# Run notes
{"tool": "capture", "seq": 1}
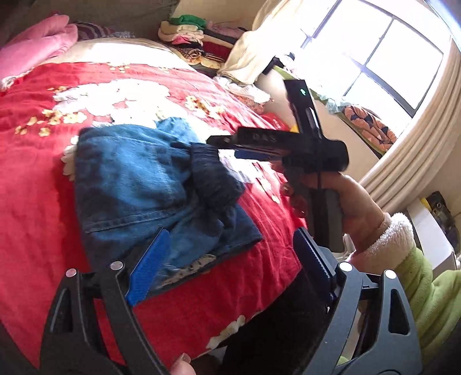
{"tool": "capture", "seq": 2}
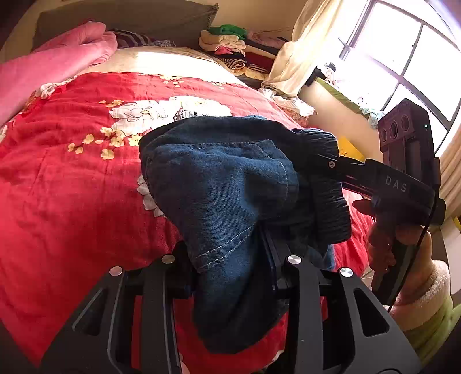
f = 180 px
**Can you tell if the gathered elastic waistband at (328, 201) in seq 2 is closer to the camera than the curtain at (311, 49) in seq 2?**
Yes

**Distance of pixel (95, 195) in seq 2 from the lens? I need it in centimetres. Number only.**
16.8

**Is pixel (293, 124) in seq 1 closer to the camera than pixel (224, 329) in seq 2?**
No

